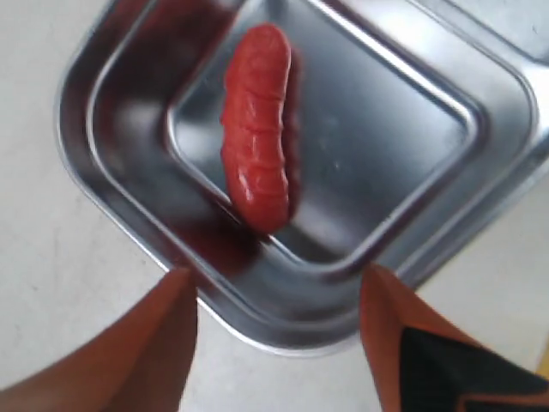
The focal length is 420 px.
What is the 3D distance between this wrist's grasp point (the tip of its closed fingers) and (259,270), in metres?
0.061

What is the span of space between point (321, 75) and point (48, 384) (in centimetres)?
16.3

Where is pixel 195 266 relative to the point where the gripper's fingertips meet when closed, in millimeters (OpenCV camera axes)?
(-30, -3, 34)

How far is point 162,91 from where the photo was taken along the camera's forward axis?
197 mm

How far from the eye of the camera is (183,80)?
20.2 centimetres

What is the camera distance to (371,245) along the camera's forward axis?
0.189 meters

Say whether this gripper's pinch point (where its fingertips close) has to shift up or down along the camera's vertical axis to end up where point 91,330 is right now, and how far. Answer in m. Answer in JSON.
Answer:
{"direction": "down", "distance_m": 0.047}

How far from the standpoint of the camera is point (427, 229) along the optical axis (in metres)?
0.162

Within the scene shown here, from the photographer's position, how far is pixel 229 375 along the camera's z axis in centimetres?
21.6

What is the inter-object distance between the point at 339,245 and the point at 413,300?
0.099 meters

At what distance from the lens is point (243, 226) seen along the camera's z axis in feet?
0.651

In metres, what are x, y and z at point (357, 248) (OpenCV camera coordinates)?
(0.038, 0.028, 0.192)

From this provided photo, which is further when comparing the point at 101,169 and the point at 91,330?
the point at 91,330

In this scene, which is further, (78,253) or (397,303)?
(78,253)

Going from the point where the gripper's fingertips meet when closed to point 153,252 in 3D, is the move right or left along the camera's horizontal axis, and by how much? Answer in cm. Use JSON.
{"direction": "left", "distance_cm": 4.4}

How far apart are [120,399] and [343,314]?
0.106 m

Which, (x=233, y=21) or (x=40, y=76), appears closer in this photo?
(x=233, y=21)

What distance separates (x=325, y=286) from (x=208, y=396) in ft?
0.298

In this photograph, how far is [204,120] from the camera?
0.206 meters

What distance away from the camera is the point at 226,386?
21.7 cm

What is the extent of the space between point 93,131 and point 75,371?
0.388 feet

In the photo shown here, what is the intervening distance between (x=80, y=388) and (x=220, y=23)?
0.170m

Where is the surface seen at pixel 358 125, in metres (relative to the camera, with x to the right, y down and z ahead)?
(0.038, -0.027, 0.190)

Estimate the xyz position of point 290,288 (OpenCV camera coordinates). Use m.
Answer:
(0.007, 0.044, 0.181)

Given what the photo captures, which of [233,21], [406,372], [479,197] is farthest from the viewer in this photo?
[233,21]

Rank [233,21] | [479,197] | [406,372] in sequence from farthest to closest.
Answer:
[233,21] → [479,197] → [406,372]

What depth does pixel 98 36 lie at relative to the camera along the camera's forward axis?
6.12 inches
